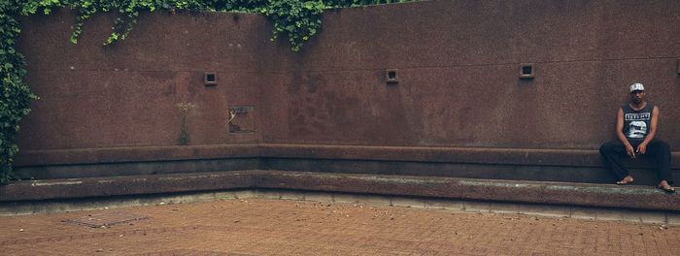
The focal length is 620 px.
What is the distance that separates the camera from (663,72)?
26.2ft

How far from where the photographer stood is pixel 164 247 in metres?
6.68

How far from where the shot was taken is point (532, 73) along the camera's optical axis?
873cm

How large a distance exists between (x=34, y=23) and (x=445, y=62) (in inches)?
245

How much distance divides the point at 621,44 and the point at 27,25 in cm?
849

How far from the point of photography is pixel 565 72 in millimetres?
8555

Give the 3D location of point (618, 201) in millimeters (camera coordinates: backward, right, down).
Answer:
(-7887, 3563, 939)

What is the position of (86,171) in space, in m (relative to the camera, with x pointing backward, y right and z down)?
(-9.61, -3.95, 0.67)

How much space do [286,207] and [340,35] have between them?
9.61ft

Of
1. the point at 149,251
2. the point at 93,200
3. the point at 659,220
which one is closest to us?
the point at 149,251

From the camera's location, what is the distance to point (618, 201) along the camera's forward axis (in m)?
7.89

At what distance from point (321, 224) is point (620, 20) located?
4780 millimetres

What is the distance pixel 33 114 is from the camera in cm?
934

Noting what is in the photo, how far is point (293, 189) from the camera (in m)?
10.1

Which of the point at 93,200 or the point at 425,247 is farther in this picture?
the point at 93,200

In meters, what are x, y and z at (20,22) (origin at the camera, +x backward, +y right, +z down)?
(-9.17, -4.75, -1.57)

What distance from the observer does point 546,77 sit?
8.67m

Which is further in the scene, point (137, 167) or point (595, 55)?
point (137, 167)

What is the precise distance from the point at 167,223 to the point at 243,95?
3.27 metres

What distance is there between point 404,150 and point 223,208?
9.54 ft

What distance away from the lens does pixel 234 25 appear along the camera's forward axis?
34.8 feet

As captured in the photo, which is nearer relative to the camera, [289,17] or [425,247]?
[425,247]

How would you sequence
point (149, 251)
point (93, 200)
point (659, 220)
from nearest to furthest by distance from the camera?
point (149, 251) < point (659, 220) < point (93, 200)
